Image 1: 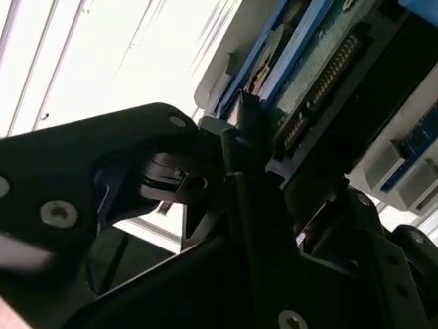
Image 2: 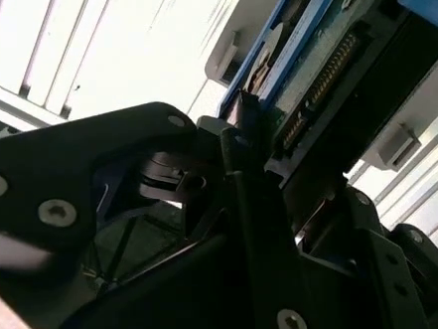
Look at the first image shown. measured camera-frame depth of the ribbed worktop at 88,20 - 27.8 centimetres
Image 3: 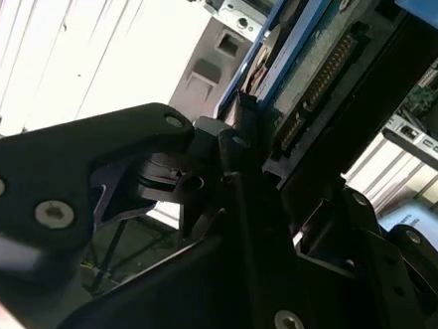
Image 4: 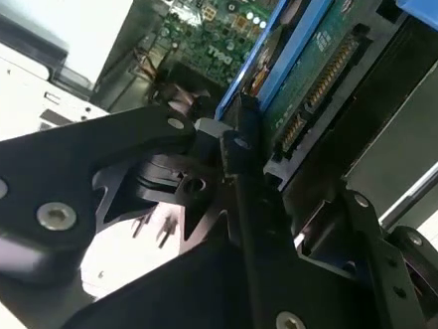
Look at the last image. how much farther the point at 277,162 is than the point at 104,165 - 4.3 centimetres
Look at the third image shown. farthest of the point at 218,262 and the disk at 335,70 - the disk at 335,70
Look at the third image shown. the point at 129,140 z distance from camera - 9.7 centimetres
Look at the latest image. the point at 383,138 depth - 38.6 centimetres
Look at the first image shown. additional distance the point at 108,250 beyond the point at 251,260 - 137.8 centimetres
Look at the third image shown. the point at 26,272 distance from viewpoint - 6.8 centimetres
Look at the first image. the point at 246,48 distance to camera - 26.8 centimetres
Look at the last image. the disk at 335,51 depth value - 11.3 centimetres
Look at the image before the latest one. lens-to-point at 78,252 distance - 6.9 centimetres
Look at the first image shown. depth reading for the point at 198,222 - 10.7 centimetres
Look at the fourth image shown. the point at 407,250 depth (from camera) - 10.9 centimetres
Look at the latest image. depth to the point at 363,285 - 8.6 centimetres
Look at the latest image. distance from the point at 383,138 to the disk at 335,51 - 30.3 centimetres
